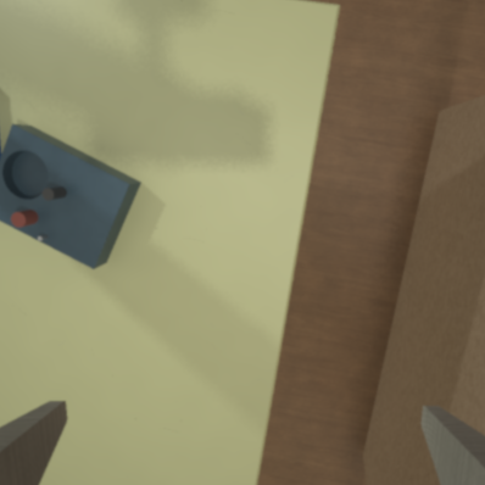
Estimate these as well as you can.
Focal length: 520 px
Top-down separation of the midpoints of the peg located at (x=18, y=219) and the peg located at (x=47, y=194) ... 4.1 cm
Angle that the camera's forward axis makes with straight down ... 13 degrees
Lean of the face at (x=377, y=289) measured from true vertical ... 90 degrees
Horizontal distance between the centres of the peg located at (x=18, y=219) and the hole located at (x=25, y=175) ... 4.0 cm
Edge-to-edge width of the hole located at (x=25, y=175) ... 4.7 cm
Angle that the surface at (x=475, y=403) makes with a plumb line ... 0 degrees
